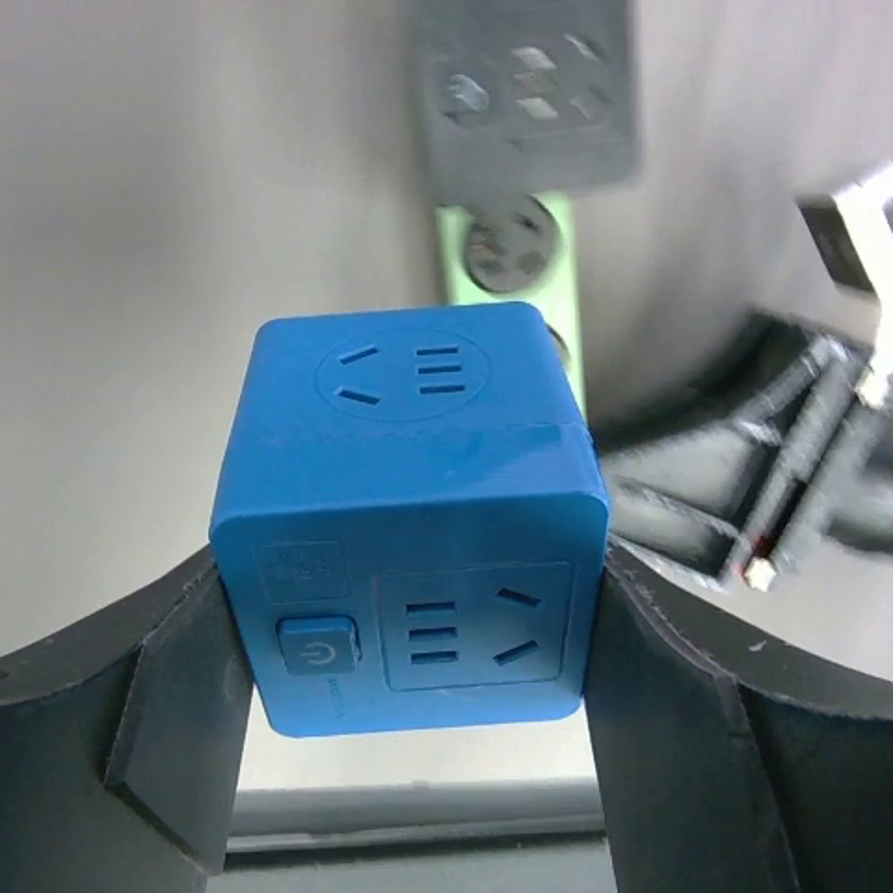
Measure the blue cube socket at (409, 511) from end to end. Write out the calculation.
Physical size ≈ 8.1 cm
Endpoints: (395, 310), (424, 726)
Size in pixels = √((424 − 395)² + (726 − 310)²) = 417 px
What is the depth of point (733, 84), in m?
0.324
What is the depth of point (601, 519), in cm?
10.8
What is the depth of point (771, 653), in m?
0.082
